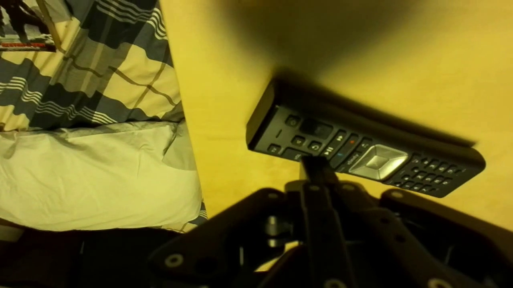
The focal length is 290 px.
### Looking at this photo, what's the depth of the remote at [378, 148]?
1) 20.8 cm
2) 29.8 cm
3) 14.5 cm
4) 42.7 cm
1) 20.8 cm

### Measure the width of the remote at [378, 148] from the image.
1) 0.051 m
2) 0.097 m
1) 0.051 m

